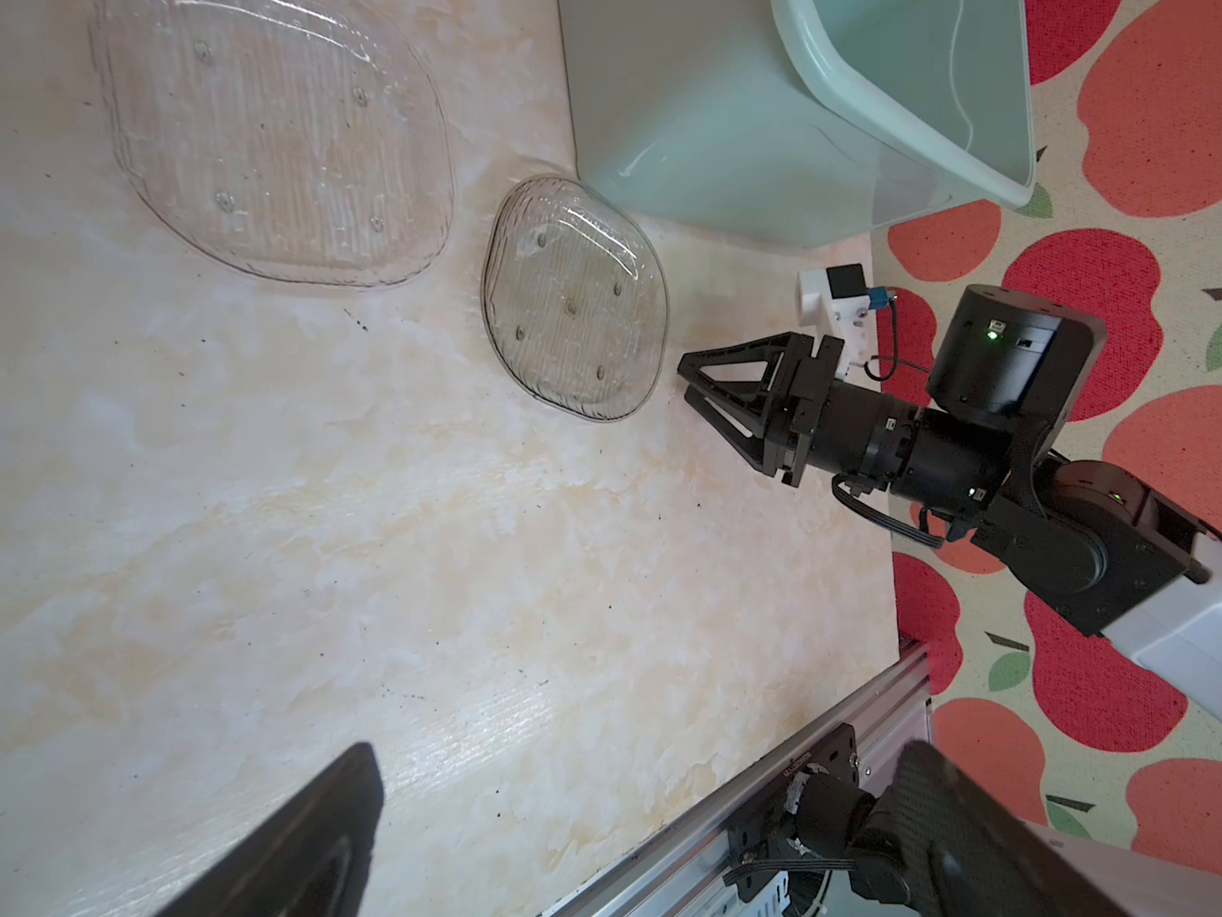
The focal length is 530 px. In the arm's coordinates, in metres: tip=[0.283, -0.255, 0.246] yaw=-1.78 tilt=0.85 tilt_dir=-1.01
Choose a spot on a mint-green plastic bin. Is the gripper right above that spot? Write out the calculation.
Mint-green plastic bin: at (801, 123)
Where the gripper would land: (345, 603)
Offset right in the image ~ 0.179 m
Offset up in the image ~ 0.239 m
Image right, in the arm's axes = (cos(yaw), sin(yaw)) = (cos(-1.78), sin(-1.78)) = (-0.208, -0.978)
Image up, in the arm's axes = (-sin(yaw), cos(yaw)) = (0.978, -0.208)
Move = offset right * image right + offset up * image up = 0.179 * (-0.208, -0.978) + 0.239 * (0.978, -0.208) = (0.197, -0.225) m
Target = tip + move = (0.283, -0.255) + (0.197, -0.225) = (0.480, -0.480) m
Length of the move = sqrt(0.197**2 + (-0.225)**2) = 0.299 m
Lined up (within 0.02 m)? 0.299 >= 0.02, so no
